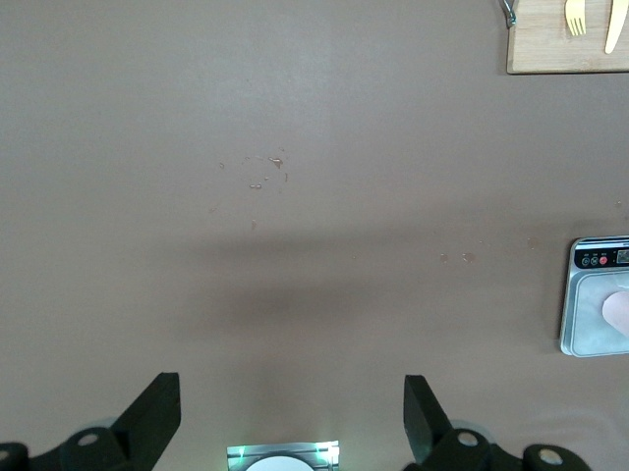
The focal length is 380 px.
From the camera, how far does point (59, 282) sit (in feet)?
1.886

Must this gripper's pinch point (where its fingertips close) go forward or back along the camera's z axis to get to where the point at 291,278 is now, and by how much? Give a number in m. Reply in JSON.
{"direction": "forward", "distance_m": 0.432}

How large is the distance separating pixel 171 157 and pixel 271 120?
5.99 inches

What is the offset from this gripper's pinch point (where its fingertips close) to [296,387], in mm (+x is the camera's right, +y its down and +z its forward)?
(-26, 188, 481)

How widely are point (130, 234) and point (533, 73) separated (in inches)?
24.82

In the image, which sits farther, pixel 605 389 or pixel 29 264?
pixel 605 389

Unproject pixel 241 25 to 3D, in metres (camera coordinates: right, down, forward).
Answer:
(-0.101, -0.286, 0.503)

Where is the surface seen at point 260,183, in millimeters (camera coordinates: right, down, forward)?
(-83, -82, 557)

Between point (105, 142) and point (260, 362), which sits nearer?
point (105, 142)

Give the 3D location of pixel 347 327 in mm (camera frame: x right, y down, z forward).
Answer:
(49, 143, 623)

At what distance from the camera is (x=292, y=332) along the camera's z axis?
24.37 inches

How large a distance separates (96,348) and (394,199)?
1.729ft

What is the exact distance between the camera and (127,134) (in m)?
0.529

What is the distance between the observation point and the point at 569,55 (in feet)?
1.744

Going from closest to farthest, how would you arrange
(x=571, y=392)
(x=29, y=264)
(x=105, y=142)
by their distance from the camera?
(x=105, y=142), (x=29, y=264), (x=571, y=392)

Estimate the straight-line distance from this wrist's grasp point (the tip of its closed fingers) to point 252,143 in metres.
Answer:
0.435

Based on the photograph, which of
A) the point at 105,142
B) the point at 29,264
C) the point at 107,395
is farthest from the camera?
the point at 107,395

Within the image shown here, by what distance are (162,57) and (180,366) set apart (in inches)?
18.44

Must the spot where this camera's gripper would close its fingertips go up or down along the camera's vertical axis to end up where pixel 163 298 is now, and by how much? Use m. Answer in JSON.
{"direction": "down", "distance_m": 0.030}

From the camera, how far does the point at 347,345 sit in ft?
2.073

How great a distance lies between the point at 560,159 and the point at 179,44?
576 mm

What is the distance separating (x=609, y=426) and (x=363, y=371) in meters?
0.489

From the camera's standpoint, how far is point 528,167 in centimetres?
57.5

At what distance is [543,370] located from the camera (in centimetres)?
66.7

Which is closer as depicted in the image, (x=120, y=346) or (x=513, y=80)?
(x=513, y=80)

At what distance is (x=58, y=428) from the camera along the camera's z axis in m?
0.638

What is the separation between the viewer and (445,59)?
529mm
